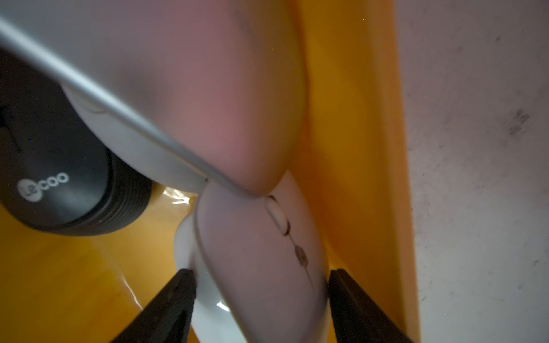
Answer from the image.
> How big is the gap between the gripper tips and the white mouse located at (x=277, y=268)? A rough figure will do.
about 3cm
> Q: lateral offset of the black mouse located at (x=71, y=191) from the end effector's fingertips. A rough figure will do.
left 8cm
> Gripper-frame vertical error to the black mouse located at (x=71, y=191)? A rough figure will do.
up 4cm
